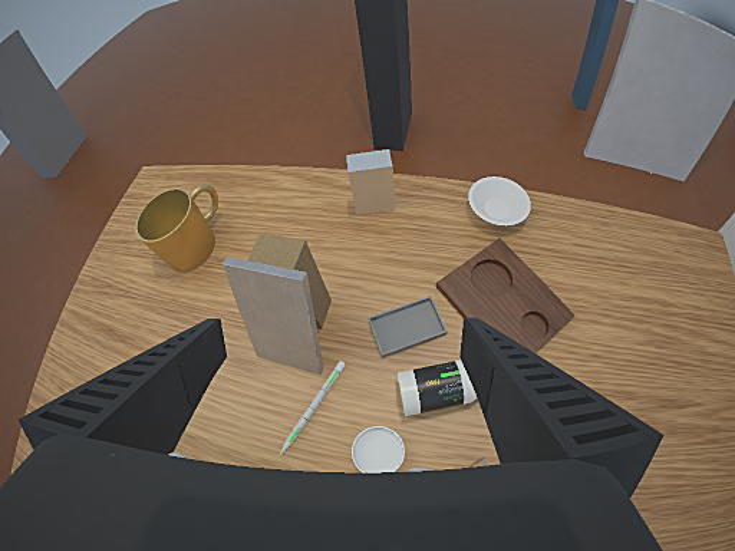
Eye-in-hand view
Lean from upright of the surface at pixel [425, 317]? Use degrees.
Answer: 90
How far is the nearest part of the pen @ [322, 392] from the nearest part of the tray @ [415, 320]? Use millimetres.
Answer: 39
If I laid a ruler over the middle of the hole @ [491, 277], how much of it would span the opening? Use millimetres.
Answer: 49
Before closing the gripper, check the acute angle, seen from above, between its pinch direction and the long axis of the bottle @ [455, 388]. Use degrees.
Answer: 8
